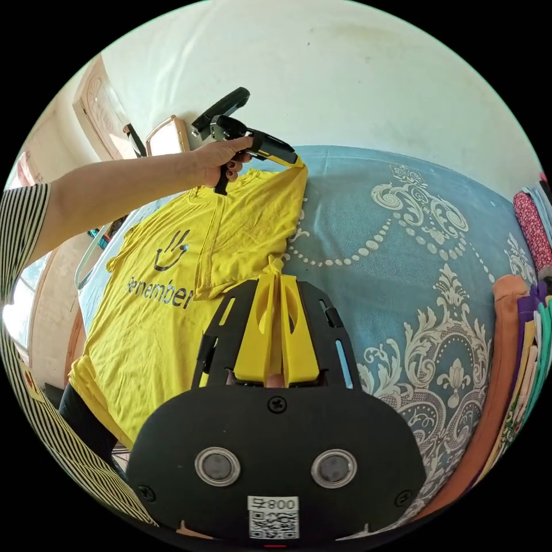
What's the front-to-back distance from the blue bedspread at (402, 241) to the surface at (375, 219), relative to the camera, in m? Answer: I'd say 0.042 meters.
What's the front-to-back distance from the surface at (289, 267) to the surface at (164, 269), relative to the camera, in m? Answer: I'd say 0.087 meters.
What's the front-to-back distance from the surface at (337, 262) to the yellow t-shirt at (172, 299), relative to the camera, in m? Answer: I'd say 0.045 meters.
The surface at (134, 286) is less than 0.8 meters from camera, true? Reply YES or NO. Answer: YES
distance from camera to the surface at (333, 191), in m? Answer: Roughly 0.361 meters from the viewpoint.
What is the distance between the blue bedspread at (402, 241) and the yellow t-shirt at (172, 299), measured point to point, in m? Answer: It's about 0.481 meters.
